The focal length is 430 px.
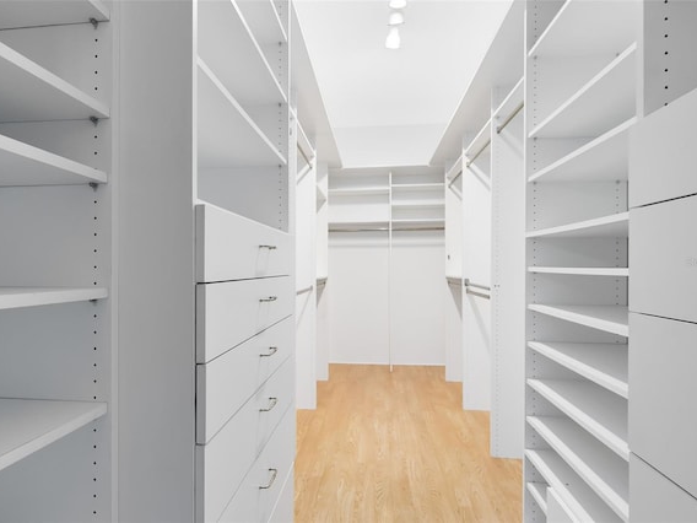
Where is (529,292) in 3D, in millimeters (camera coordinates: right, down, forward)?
(721, 125, 1738)

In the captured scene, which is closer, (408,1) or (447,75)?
(408,1)

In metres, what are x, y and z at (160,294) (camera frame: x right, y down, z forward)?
(-0.40, 0.07, 0.90)

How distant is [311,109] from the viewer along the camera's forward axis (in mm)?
2901

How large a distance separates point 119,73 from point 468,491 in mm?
2206

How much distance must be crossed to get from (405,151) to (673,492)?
4028 millimetres

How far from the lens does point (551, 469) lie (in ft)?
5.25

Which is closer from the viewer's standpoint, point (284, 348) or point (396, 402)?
point (284, 348)

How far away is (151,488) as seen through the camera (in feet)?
2.96

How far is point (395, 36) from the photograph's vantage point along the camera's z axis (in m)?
2.74

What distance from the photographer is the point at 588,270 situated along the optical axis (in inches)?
52.7

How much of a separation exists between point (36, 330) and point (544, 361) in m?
1.69

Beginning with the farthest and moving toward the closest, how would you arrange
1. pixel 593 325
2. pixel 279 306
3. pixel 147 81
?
pixel 279 306 > pixel 593 325 > pixel 147 81

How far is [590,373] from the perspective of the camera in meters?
1.28

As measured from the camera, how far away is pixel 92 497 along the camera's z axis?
898mm

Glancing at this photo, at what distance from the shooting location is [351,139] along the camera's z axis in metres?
4.55

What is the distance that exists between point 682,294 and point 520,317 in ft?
5.87

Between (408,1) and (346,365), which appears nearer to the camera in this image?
(408,1)

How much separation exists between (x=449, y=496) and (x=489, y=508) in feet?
0.60

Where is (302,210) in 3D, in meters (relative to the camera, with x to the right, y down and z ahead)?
(-0.36, -0.40, 3.36)

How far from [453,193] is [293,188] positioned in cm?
238

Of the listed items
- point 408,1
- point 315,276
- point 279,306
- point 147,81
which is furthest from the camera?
point 315,276

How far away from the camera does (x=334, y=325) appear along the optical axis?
476cm
